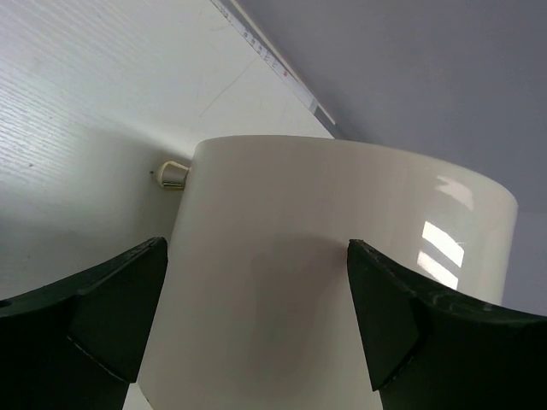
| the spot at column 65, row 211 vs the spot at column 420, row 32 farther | The spot at column 420, row 32 |
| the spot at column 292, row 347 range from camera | 14.2 cm |
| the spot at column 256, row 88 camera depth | 37.1 cm |
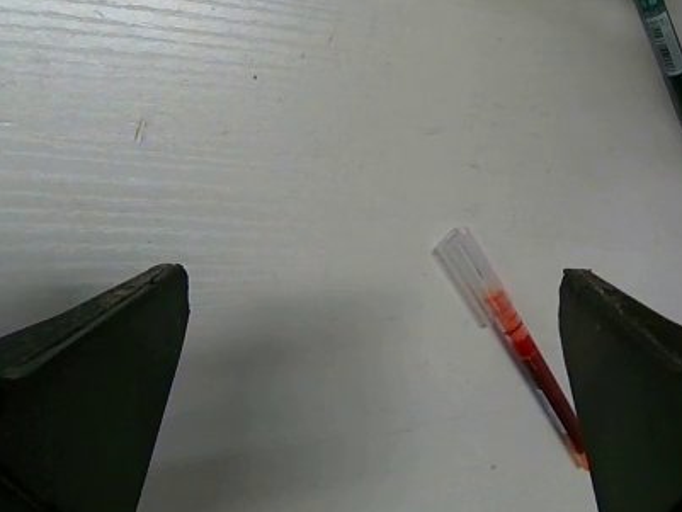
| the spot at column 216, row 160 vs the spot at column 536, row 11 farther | The spot at column 536, row 11 |
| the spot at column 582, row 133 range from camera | 27.7 cm |
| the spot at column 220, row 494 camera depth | 23.6 cm |
